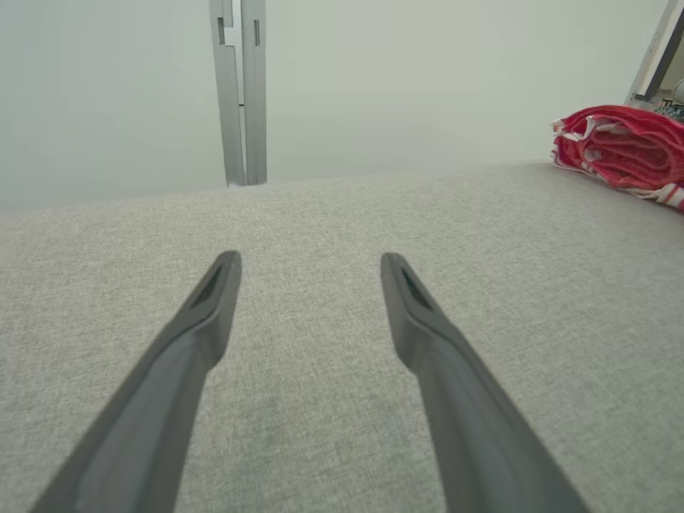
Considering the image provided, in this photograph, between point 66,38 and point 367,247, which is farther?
point 66,38

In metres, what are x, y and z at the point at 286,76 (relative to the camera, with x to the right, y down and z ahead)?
(-0.092, -0.304, 0.564)

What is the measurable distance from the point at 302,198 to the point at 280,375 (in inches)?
7.29

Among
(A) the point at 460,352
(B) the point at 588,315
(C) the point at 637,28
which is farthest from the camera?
(C) the point at 637,28

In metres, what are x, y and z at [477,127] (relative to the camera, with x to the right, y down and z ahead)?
(0.295, -0.284, 0.790)

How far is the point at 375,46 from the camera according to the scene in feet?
1.959

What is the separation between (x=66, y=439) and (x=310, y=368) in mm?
99

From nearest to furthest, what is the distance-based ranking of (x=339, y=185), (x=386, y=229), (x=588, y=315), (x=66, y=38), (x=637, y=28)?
(x=588, y=315) → (x=386, y=229) → (x=339, y=185) → (x=66, y=38) → (x=637, y=28)

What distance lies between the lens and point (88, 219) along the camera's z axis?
0.249m

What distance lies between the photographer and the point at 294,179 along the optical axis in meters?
0.679

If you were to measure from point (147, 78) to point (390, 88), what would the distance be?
0.425 meters

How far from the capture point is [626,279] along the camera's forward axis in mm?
244

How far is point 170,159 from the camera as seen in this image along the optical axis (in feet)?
1.845

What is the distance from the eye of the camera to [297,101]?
596 mm

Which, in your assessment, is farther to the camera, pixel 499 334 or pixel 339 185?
pixel 339 185

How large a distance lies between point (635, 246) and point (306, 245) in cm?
25.0

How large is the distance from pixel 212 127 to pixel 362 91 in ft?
0.916

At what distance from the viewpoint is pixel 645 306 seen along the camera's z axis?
224mm

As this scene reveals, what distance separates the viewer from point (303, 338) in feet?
0.560

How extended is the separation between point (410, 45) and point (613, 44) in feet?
1.760

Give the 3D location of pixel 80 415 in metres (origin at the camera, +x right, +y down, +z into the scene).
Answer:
(-0.103, 0.064, 0.125)

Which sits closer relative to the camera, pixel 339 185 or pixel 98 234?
pixel 98 234

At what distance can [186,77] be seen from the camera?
504 mm
